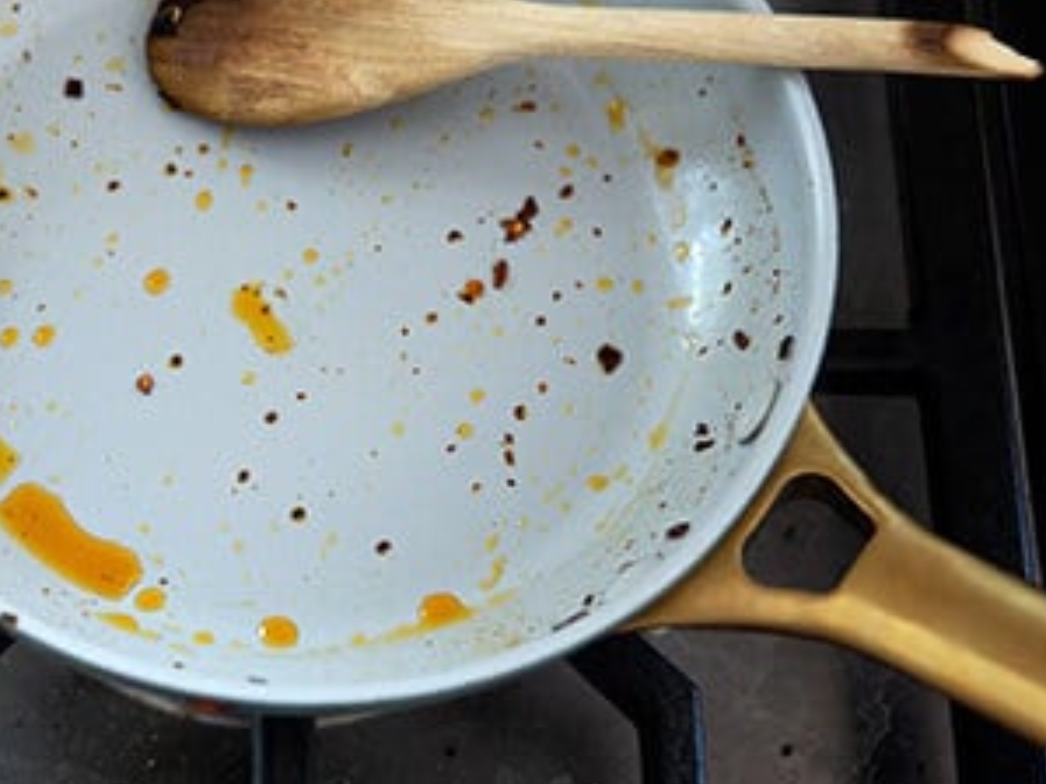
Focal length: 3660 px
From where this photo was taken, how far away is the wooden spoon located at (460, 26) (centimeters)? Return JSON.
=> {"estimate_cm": 84.4}
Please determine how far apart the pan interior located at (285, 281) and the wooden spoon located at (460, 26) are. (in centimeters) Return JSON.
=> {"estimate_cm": 7.2}
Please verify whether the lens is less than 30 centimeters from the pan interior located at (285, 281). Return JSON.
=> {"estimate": false}
